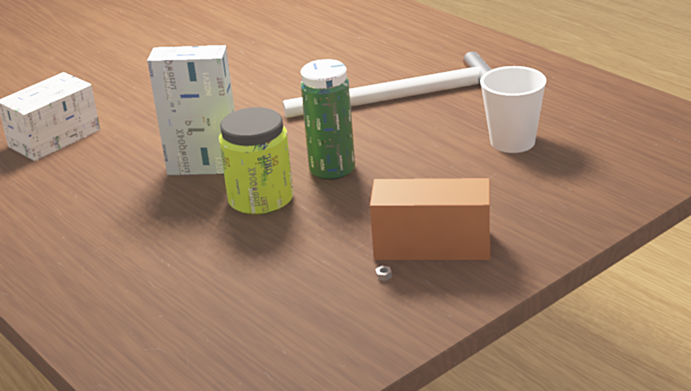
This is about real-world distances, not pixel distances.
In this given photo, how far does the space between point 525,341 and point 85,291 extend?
1093 mm

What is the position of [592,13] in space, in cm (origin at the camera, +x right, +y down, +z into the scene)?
(74.7, -55.0, 349.9)

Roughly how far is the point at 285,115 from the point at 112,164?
256mm

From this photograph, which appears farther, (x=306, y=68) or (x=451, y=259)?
(x=306, y=68)

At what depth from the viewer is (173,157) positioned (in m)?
1.534

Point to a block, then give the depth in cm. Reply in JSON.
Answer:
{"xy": [430, 219], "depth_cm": 130.8}

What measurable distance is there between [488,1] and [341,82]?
2.290 meters

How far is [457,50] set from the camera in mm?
1823

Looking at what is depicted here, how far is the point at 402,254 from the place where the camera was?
1.338 metres

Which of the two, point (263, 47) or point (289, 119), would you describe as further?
point (263, 47)

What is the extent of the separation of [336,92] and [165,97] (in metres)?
0.225

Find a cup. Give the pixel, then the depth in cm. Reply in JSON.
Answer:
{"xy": [512, 109], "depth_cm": 149.1}

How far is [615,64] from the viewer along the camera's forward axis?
3189 millimetres

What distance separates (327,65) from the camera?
1.460m

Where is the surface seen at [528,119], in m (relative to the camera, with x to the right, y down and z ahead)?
(0.238, -0.099, 1.506)

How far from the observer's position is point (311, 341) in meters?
1.225

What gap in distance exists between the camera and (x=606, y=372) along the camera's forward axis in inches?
83.08

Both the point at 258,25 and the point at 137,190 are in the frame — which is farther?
the point at 258,25

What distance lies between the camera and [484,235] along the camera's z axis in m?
1.313
